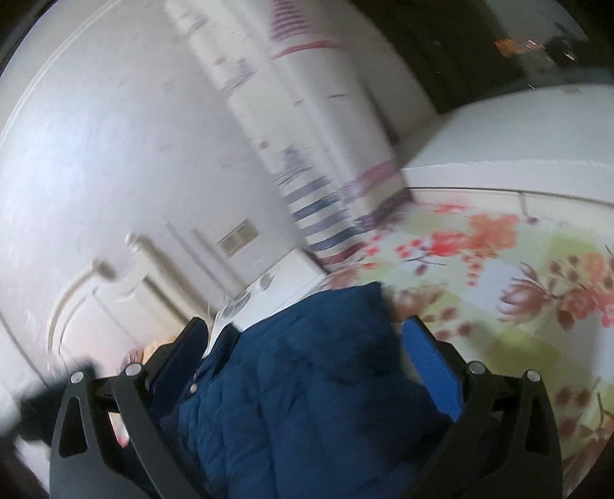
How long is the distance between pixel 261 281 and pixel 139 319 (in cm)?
69.6

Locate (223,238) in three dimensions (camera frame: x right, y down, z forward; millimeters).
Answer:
(-370, -59, 1014)

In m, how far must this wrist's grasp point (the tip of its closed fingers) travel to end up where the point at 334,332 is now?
0.09

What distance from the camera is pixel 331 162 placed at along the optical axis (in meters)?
0.35

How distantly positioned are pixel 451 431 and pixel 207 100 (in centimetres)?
118.8

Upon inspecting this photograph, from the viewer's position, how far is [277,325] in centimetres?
30.0

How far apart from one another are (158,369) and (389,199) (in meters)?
0.38

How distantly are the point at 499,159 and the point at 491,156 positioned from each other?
0.02 meters

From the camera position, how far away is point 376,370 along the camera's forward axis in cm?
15.1

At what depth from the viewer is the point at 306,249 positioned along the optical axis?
1.12m

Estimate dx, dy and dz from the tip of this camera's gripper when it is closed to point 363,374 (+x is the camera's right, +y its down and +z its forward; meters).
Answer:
(0.040, 0.051, 0.021)

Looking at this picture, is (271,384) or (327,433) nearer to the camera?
(327,433)

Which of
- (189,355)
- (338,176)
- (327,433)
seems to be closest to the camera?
(189,355)

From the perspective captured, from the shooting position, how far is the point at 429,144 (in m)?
0.38

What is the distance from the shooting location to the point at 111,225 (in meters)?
0.84

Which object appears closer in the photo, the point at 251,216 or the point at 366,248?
the point at 366,248

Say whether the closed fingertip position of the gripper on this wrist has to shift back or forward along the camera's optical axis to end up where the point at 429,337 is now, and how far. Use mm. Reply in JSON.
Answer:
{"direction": "back", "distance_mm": 44}

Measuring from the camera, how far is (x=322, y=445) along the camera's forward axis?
12.6 cm

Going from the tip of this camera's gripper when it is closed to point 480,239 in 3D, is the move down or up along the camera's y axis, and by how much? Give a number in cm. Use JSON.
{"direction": "up", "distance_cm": 5.1}

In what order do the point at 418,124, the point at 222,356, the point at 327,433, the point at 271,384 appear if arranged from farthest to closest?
the point at 418,124 → the point at 222,356 → the point at 271,384 → the point at 327,433

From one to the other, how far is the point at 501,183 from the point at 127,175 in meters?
1.26

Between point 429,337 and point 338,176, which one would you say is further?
point 338,176

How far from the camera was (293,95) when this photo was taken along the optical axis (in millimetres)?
310

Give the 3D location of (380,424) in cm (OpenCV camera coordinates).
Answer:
(4.6, 10.7, 11.3)

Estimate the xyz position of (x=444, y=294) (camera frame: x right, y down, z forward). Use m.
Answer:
(0.136, 0.042, 0.201)

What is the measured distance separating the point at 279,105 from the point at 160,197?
2.175ft

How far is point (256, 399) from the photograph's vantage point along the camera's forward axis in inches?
8.17
